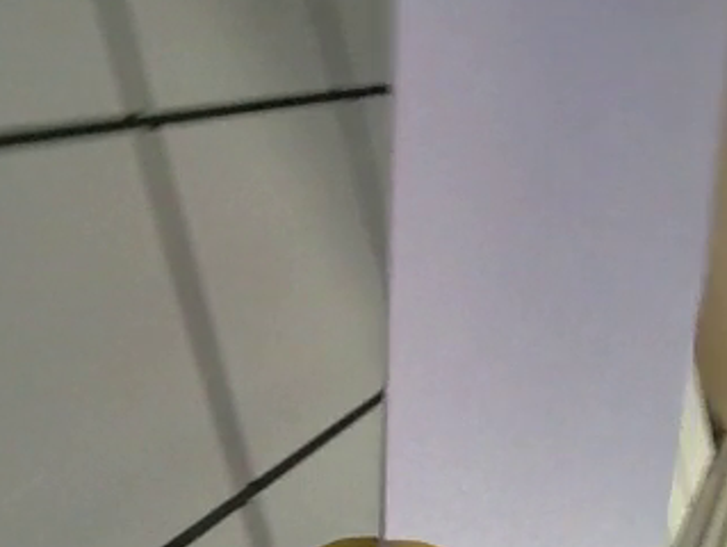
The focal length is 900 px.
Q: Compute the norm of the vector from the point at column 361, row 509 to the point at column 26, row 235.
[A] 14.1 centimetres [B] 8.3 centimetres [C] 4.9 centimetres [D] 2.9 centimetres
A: A
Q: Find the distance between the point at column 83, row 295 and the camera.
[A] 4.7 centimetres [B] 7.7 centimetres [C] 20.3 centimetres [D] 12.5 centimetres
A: C
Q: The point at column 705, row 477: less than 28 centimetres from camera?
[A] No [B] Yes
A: A
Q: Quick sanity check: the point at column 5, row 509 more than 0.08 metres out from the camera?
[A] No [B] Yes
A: B
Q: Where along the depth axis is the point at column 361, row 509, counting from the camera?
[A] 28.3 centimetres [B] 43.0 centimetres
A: A
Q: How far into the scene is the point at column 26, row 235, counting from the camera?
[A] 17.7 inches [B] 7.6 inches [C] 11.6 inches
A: B
